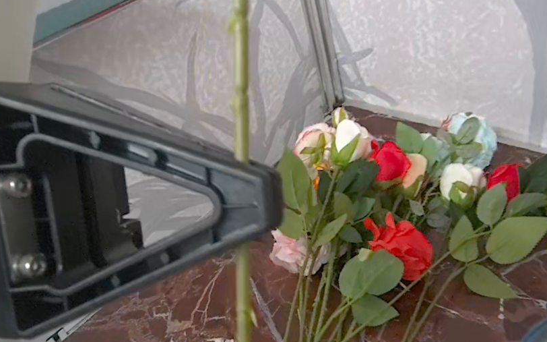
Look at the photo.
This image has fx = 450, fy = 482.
<question>Are the camera and pixel column 3, row 8 less than 74 mm apart?</question>
<answer>no</answer>
<question>Work out how far pixel column 444, row 106 is from the camera's viewpoint.</question>
<answer>approx. 773 mm</answer>
<question>What's the depth to pixel column 292, row 62?</question>
<answer>approx. 886 mm</answer>
<question>How far away does pixel column 498, row 220 sit from the point where this was shot?</question>
<answer>approx. 511 mm</answer>
<question>how about pixel column 521, row 251, is it farther than 1000 mm from the camera</question>
<answer>no</answer>
<question>i need the depth for pixel column 399, row 45</question>
<answer>approx. 784 mm</answer>
<question>what depth is pixel column 434, row 206 at</question>
<answer>approx. 591 mm</answer>
